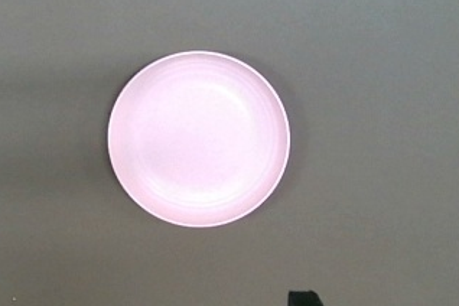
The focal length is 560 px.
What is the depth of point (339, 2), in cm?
58.7
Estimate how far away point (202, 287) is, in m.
0.662
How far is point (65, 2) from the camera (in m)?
0.613
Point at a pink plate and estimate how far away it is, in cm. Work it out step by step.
Position in the image: (198, 137)
Endpoints: (107, 139), (290, 139)
Apparent size = 290 - 107 = 183 px
Actual size ≈ 19.7 cm
Depth = focal length · actual size / apparent size = 560 · 19.7 / 183 = 60.3 cm
